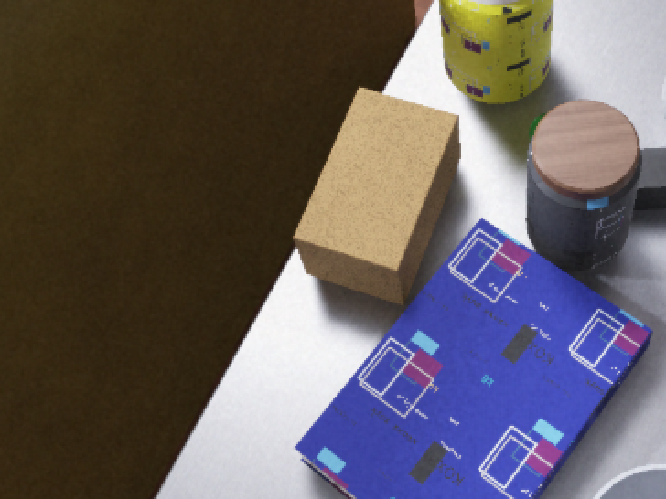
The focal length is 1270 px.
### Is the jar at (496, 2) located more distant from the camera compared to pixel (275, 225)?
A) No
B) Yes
A)

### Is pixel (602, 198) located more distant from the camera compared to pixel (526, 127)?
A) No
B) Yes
A)

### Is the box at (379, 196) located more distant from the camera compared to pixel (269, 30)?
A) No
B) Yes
A)

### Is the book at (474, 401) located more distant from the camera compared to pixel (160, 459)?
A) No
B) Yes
A)

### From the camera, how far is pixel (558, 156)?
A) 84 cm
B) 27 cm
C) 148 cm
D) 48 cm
A)

